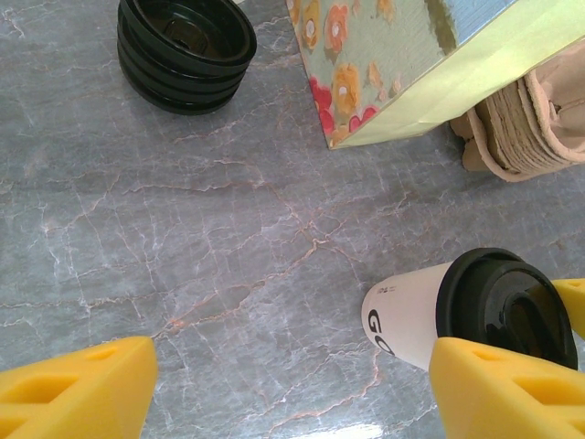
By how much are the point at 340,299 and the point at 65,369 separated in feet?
0.801

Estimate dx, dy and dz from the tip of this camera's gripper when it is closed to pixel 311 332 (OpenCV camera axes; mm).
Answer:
(17, 53, 189)

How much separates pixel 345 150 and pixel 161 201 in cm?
16.6

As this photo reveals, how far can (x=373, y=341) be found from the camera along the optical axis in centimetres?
29.1

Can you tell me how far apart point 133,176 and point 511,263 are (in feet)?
0.830

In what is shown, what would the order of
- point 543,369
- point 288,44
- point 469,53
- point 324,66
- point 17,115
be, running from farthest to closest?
point 288,44
point 324,66
point 17,115
point 469,53
point 543,369

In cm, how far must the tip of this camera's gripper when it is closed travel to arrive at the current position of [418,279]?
17.3

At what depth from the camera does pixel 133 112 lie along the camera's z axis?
0.879 ft

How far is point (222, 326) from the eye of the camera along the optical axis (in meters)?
0.261

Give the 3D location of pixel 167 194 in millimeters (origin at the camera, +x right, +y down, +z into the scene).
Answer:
(-89, -19, 265)

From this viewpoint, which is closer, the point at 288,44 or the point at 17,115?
the point at 17,115

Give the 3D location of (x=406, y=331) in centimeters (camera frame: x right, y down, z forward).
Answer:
(7.7, 7.3, 23.5)

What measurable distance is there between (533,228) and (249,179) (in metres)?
0.318

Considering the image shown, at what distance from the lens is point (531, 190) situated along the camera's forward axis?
15.70 inches

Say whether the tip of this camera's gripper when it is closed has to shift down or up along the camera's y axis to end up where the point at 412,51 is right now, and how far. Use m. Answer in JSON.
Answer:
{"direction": "up", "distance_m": 0.134}

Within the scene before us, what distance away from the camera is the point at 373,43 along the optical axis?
239mm

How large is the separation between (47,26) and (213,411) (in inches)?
11.78

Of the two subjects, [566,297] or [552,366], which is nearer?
[552,366]

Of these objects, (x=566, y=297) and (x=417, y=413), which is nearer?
(x=566, y=297)

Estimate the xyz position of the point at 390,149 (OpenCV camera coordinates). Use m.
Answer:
(0.098, -0.068, 0.343)

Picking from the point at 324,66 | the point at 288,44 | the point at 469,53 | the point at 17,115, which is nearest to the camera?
the point at 469,53

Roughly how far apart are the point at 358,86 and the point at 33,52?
0.233 metres

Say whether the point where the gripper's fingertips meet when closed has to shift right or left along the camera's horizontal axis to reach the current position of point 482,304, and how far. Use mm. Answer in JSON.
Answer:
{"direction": "right", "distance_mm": 102}

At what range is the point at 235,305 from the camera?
0.876 ft

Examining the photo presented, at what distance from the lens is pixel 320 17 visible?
0.952 ft

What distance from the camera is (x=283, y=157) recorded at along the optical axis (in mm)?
303

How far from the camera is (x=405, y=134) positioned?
0.323m
